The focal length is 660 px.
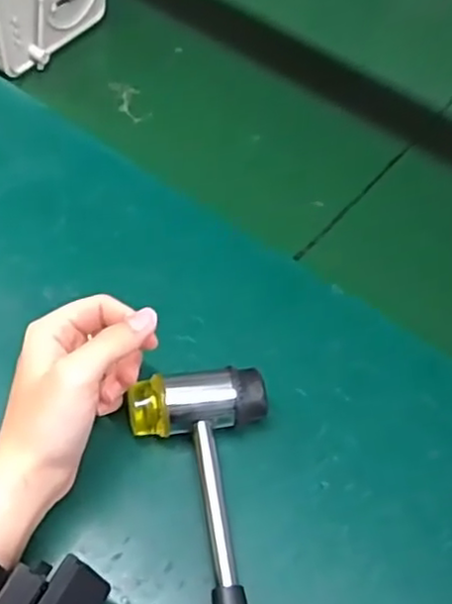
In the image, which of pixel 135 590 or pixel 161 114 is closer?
pixel 135 590

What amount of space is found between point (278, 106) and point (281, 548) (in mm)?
390

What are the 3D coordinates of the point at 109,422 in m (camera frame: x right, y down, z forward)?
(-0.069, 0.071, 0.386)

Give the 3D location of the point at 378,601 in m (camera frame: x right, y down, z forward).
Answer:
(0.081, 0.159, 0.338)

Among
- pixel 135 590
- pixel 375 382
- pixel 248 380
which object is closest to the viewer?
pixel 135 590

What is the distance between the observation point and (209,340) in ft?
1.41

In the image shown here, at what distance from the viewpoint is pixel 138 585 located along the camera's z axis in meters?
0.34

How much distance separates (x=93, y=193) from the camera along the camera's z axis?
49.2 cm

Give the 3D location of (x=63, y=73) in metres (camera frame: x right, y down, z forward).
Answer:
(-0.139, -0.191, 0.594)

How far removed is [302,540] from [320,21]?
2.438ft

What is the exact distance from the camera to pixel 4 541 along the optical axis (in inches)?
11.65

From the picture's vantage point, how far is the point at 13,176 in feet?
1.61

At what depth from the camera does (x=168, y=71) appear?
61.1 centimetres

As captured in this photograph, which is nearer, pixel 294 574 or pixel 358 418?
pixel 294 574

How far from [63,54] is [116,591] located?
1.532ft

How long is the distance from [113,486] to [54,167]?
0.25 meters

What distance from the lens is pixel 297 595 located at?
337 millimetres

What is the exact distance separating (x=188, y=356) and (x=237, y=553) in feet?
0.42

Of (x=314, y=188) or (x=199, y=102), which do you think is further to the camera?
(x=199, y=102)

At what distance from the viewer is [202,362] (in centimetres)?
41.8

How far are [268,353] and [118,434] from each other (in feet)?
0.35

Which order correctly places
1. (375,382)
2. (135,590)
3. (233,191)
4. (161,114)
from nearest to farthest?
1. (135,590)
2. (375,382)
3. (233,191)
4. (161,114)

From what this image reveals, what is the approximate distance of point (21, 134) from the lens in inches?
20.50
